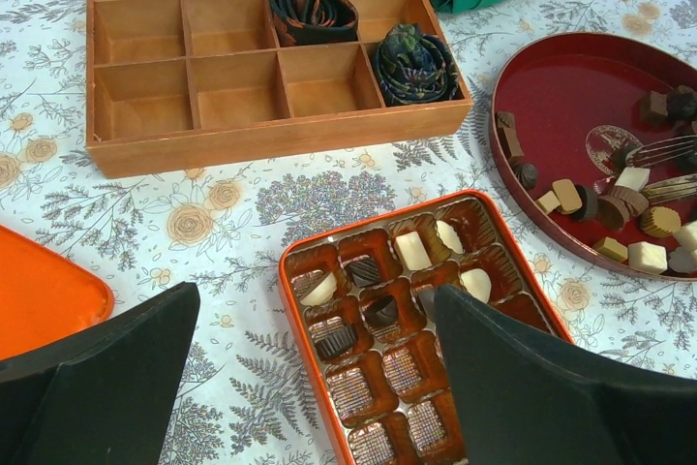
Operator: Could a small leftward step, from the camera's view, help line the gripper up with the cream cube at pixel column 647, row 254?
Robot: no
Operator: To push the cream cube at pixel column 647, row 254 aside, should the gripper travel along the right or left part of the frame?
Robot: right
